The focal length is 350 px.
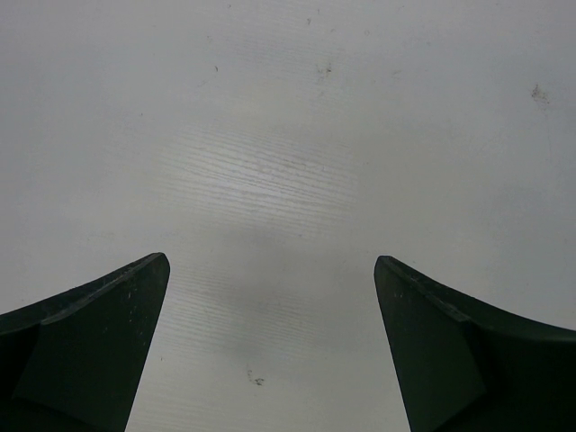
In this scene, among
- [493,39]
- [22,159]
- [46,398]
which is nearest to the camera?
[46,398]

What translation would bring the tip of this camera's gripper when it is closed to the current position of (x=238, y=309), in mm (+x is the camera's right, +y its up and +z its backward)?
(-34, -57, -148)

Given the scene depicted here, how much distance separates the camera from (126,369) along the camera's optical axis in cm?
11.2

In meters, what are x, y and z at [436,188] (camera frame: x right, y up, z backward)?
(0.132, 0.029, -0.306)

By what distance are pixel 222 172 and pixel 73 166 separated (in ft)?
0.402

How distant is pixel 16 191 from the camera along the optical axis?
11.20 inches

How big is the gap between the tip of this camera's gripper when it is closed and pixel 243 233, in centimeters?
15.0

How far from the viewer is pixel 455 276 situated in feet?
1.013

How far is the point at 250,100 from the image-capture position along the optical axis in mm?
295

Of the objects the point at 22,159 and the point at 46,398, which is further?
the point at 22,159

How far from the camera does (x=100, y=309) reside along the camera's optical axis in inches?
3.76

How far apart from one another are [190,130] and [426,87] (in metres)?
0.206

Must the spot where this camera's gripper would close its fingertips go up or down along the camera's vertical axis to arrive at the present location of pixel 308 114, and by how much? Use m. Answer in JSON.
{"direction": "up", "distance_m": 0.108}

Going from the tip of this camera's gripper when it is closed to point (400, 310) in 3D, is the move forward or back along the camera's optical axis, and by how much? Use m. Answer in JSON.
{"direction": "back", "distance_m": 0.032}

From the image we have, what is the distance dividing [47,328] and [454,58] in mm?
348

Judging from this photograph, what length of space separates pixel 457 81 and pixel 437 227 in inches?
5.08

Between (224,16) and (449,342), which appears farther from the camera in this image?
(224,16)

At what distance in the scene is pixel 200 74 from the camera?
0.292m

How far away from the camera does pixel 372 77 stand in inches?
11.82

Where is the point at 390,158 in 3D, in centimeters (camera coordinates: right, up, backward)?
(9.1, 5.4, -30.3)

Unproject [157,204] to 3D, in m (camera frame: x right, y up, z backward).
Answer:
(-0.105, 0.014, -0.292)

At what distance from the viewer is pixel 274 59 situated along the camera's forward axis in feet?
0.970

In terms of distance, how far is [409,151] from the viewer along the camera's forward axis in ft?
0.998

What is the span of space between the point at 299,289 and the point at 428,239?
0.398 feet

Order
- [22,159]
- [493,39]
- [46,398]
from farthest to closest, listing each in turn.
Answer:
[493,39], [22,159], [46,398]

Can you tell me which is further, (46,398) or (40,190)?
(40,190)
